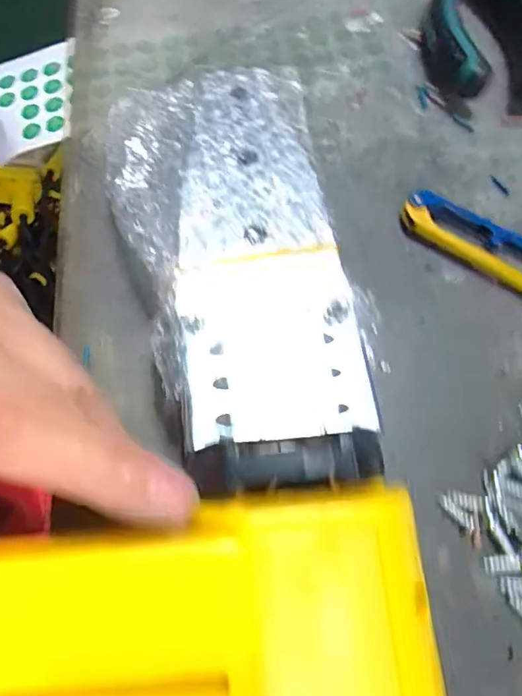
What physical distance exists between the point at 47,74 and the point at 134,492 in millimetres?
240

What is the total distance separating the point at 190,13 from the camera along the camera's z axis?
26.1 centimetres

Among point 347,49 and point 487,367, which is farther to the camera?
point 347,49

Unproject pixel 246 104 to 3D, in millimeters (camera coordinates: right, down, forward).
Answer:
(-6, -102, 202)

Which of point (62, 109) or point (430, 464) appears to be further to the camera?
point (62, 109)

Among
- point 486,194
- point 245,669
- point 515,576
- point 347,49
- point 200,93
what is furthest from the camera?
point 347,49

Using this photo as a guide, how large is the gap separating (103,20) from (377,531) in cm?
28.2

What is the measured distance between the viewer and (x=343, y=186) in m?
0.231

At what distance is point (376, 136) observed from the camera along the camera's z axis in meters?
0.238

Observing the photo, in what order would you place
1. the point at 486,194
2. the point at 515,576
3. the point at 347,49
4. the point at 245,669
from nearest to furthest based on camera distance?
1. the point at 245,669
2. the point at 515,576
3. the point at 486,194
4. the point at 347,49

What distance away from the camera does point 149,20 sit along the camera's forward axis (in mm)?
259

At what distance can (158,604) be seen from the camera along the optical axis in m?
0.118

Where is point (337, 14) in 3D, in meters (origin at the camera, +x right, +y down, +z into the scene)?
(0.041, -0.182, 0.264)

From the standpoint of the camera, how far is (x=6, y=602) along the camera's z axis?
0.377ft

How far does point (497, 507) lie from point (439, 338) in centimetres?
6.3

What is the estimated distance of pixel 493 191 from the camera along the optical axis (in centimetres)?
23.2

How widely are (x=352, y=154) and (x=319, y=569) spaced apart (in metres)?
0.184

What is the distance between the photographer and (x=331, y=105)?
247 mm

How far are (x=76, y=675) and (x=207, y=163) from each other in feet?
0.540

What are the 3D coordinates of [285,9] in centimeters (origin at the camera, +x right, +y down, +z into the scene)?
(1.3, -18.7, 26.5)

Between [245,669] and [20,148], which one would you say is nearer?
[245,669]

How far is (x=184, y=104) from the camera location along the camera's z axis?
20.4cm

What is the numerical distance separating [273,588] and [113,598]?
0.036 meters
